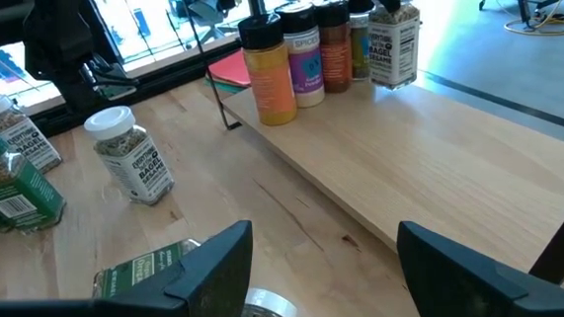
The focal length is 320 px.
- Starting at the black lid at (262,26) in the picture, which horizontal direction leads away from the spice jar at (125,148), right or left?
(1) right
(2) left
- (1)
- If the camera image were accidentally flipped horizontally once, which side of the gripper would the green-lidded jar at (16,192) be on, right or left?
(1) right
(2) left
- (1)
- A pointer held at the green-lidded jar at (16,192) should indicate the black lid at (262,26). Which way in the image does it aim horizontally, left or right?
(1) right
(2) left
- (1)
